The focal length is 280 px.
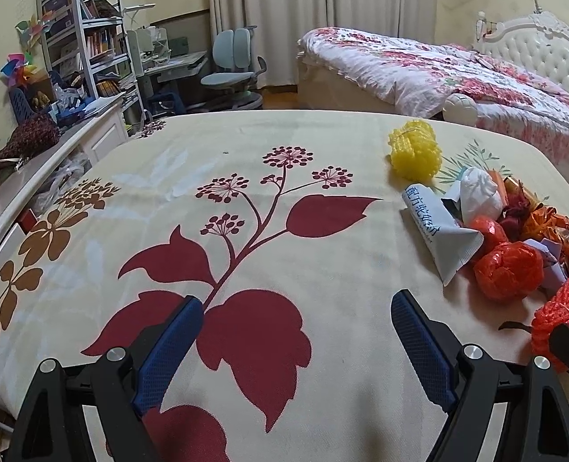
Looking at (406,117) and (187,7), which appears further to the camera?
(187,7)

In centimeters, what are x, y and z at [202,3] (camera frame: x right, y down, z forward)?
(-83.6, -222.8, 191.4)

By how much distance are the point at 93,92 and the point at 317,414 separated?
5.200ft

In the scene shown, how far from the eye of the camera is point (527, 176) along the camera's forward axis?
0.26 metres

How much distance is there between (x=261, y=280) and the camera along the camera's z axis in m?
0.18

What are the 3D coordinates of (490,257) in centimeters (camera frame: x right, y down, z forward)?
(13.4, 1.8, 14.1)

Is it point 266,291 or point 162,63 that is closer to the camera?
point 266,291

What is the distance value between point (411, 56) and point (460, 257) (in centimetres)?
120.7

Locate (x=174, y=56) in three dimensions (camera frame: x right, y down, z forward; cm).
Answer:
(-111.3, -172.1, 216.4)

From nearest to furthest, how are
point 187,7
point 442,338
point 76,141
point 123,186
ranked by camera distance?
point 442,338
point 123,186
point 76,141
point 187,7

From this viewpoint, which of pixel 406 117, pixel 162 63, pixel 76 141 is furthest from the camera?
pixel 162 63

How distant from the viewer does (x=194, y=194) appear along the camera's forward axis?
26.5cm

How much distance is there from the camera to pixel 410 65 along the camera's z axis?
0.72 m

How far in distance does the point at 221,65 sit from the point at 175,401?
2.62 m

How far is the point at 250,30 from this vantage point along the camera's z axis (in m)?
2.02

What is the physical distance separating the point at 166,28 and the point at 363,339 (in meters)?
3.09

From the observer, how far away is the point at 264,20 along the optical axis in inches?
82.56

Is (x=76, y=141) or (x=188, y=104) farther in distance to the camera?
(x=188, y=104)

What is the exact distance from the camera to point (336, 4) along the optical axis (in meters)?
2.03

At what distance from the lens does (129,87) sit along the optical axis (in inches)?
55.13

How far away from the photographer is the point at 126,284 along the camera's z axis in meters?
0.18

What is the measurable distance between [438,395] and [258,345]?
0.349 feet

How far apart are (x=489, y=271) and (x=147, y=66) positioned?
7.525 ft
